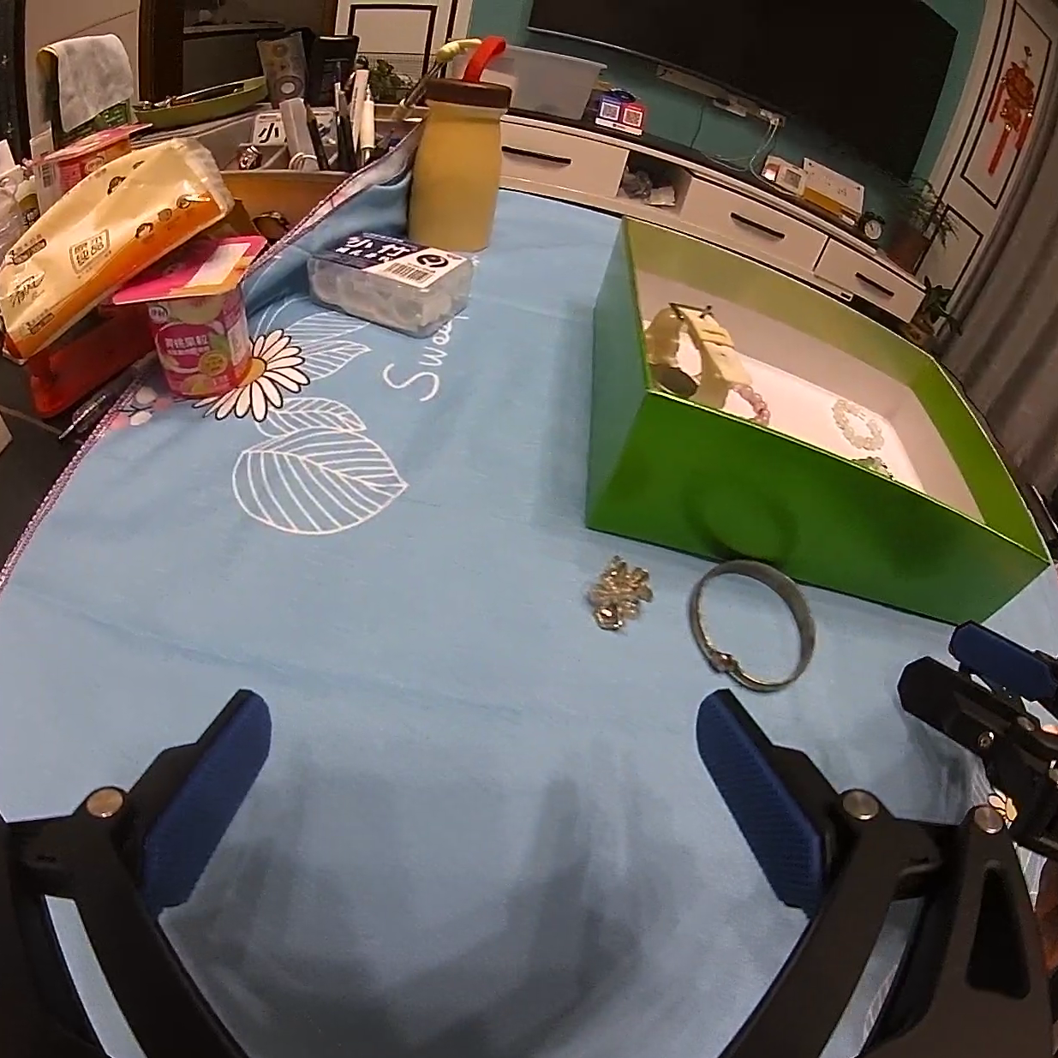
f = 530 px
Prompt: Is this statement true or false: the small silver brooch at (618, 592) is larger than the white pill box at (391, 279) in real life?
Response: false

Prompt: Would the white pill box at (391, 279) overhang the gripper less than the small silver brooch at (618, 592) does?
Response: no

Prompt: Where would the pink yoghurt cup at (199, 339) land, bottom or top, once the image is given a quarter-turn counterclockwise?
Response: bottom

Prompt: Suppose a laser rangefinder on the camera measures both. Which reflection returns later, the yellow bottle at (456, 185) or the small silver brooch at (618, 592)?
Response: the yellow bottle

Prompt: If the only one of the yellow bottle at (456, 185) and the small silver brooch at (618, 592) left unmoved is the one nearest the lens, is the yellow bottle at (456, 185) left unmoved?
Response: no

